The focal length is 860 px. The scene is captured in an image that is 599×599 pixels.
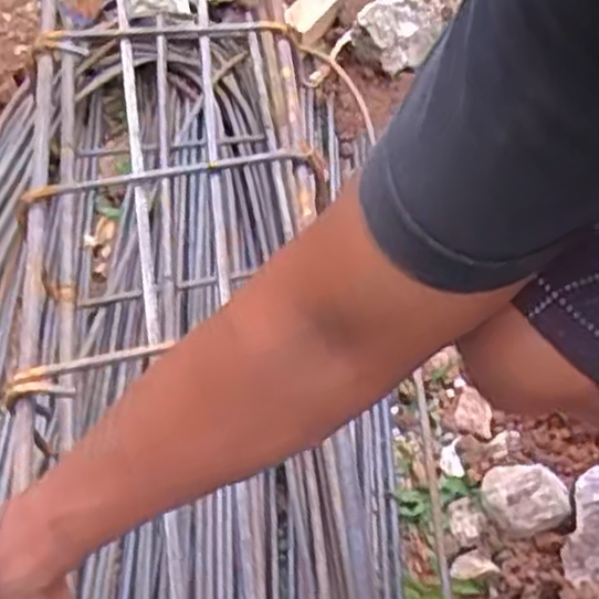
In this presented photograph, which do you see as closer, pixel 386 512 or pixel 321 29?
pixel 386 512

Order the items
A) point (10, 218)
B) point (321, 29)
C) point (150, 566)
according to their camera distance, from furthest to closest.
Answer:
point (321, 29), point (10, 218), point (150, 566)

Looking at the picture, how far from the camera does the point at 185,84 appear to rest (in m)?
0.933

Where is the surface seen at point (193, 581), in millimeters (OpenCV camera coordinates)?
(-77, 206, 614)

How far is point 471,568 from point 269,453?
31.7 centimetres

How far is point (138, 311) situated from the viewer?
75.3 centimetres

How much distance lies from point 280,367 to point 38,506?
16.2 centimetres

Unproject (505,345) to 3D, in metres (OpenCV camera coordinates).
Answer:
(0.089, 0.020, 0.370)

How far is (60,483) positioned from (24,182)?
45.5 centimetres

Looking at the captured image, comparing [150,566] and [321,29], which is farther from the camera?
[321,29]

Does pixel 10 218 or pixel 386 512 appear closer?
pixel 386 512

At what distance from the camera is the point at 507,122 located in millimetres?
282

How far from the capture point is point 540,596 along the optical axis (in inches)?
25.17

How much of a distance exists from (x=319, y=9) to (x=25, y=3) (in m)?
0.341

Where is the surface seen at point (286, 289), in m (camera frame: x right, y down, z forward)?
(-0.006, -0.004, 0.365)

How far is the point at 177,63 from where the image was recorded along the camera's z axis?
2.963 feet

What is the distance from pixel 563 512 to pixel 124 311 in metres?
0.397

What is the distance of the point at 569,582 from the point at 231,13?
73.2cm

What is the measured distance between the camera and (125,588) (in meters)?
0.624

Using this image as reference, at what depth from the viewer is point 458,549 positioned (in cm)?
67.0

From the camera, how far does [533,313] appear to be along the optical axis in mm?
362

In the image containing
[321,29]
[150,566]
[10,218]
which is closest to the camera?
[150,566]

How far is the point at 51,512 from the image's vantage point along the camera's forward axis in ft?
1.419
